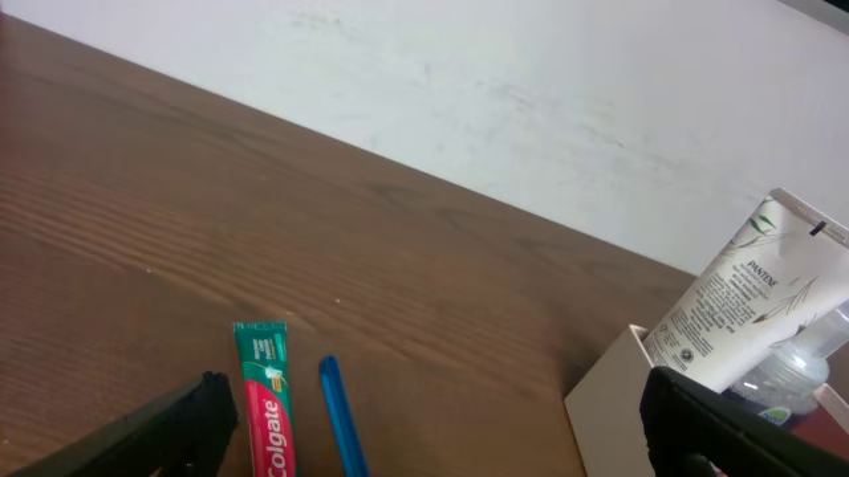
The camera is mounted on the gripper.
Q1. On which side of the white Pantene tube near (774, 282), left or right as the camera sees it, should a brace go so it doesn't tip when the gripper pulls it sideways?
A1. Left.

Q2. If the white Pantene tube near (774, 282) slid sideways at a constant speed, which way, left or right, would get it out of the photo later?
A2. Left.

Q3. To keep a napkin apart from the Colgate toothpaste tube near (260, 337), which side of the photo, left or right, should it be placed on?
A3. Right.

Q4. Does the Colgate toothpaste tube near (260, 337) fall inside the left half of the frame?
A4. Yes.

